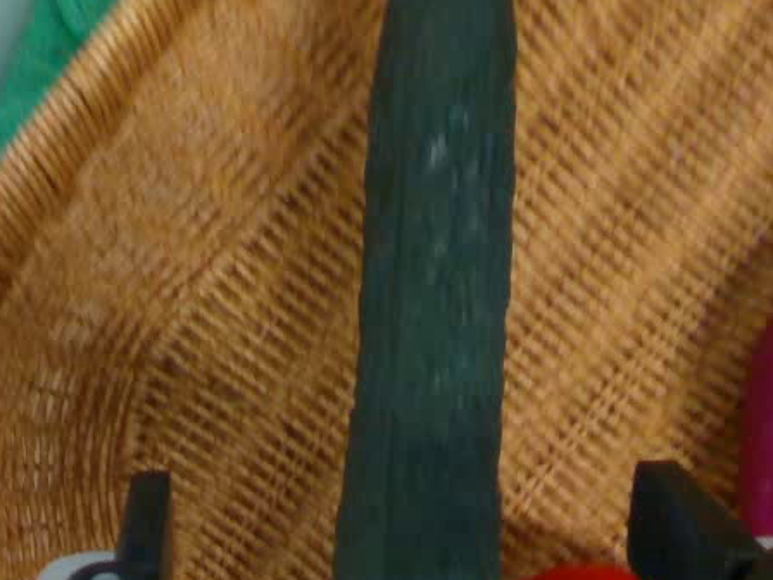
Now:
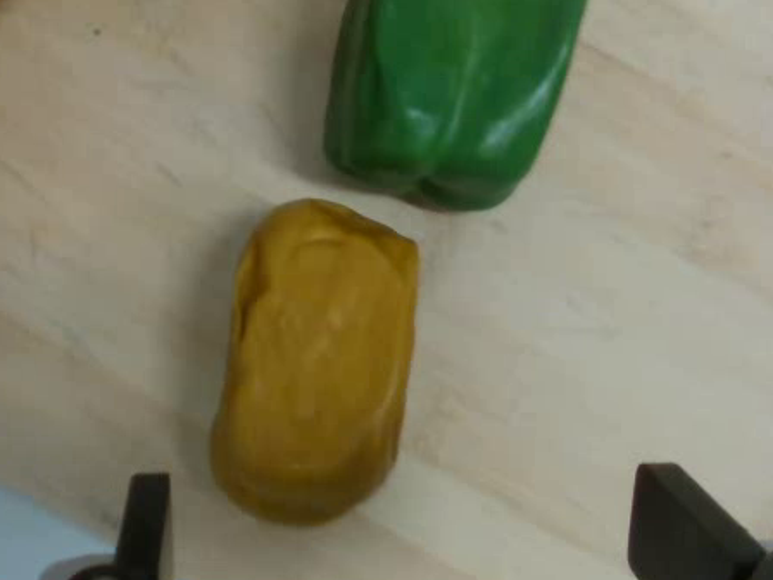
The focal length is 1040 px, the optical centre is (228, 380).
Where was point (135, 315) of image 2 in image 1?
out of view
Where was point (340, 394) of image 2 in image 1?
out of view
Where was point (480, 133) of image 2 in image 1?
out of view
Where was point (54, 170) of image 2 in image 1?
out of view
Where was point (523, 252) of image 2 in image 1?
out of view
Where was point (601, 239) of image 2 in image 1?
out of view
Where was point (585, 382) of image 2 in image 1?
out of view
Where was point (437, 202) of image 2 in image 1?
out of view
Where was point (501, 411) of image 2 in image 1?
out of view
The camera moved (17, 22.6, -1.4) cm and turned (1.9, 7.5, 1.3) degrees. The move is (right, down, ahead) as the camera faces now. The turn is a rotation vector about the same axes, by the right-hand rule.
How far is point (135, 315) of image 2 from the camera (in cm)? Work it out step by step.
Same point in image 1: out of view, so can't triangulate
Depth by eye ≈ 32.3 cm
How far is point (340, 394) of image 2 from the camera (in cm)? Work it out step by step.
Same point in image 1: out of view, so can't triangulate
Depth by eye ≈ 27.7 cm
